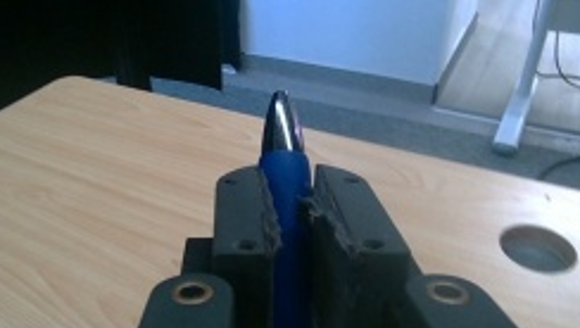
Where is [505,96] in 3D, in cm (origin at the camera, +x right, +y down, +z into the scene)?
(72.4, -22.8, 182.7)

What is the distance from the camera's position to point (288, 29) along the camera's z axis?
189.5 centimetres

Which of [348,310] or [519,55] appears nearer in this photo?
[348,310]

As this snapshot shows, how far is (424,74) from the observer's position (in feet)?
5.857

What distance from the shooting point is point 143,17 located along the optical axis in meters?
1.487

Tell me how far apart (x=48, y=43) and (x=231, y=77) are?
0.798 metres

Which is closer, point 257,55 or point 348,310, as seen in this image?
point 348,310

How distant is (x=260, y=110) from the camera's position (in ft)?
5.836

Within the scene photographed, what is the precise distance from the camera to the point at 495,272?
14.31 inches

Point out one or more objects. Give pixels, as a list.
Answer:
- pen (286,217)

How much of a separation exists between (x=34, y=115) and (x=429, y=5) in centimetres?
138.9

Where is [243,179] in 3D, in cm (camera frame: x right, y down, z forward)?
(-0.9, 0.3, 10.2)

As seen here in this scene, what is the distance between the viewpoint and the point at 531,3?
2.588m

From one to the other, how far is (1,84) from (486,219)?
1.209m

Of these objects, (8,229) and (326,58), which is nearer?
(8,229)

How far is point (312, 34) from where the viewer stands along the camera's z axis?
1.868m

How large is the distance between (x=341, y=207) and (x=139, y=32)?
1.544m

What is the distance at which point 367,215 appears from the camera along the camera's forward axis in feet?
0.289
